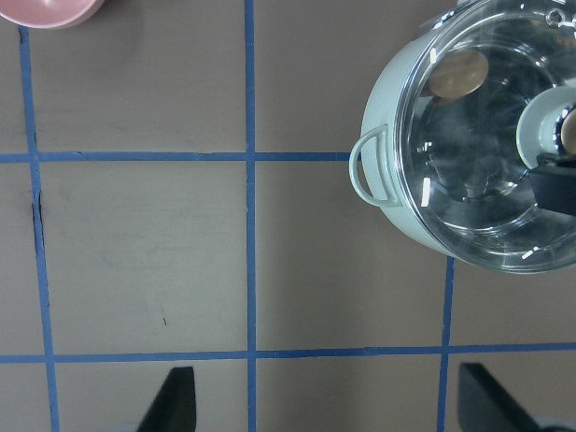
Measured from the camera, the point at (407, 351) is 0.536 m away.
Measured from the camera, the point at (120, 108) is 0.479 m away.
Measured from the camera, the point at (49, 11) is 0.448 m away.
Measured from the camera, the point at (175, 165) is 0.491 m away.
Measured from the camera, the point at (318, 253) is 0.513 m away.
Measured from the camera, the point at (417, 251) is 0.519 m away.
